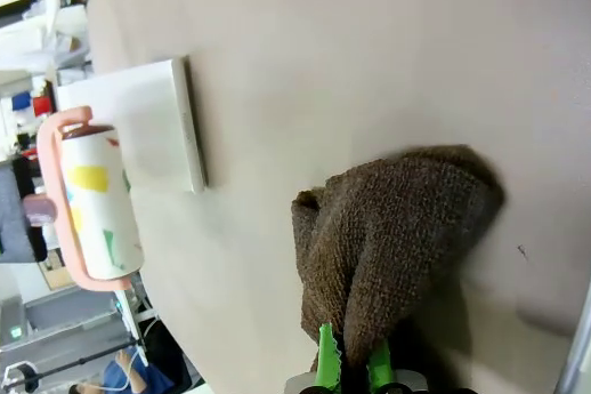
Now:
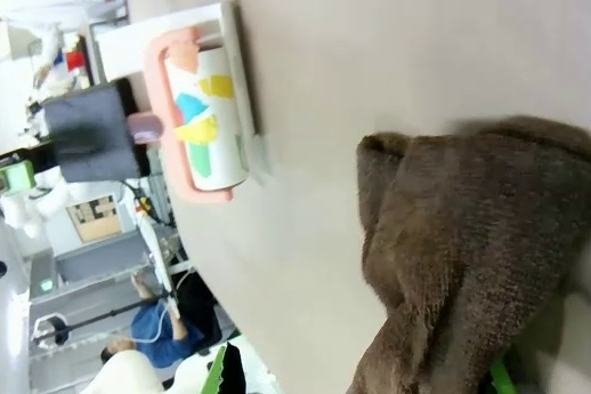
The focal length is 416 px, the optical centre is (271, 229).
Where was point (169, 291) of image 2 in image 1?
[137, 339]
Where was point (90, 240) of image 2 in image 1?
[58, 287]
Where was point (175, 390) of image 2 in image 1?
out of view
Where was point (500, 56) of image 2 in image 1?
[417, 110]
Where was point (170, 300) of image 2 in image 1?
[138, 348]
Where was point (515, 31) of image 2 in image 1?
[430, 85]
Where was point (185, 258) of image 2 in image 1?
[150, 306]
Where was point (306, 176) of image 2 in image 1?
[252, 228]
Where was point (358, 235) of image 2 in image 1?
[302, 284]
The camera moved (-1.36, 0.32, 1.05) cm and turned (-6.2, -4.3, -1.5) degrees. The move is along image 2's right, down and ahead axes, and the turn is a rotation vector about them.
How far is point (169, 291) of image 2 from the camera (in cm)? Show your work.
Match in image 1: (137, 339)
Lens distortion: too large to triangulate
Depth: about 230.6 cm
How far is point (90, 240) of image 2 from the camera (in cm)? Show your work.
Match in image 1: (58, 287)
Lens distortion: too large to triangulate
Depth: about 292.1 cm
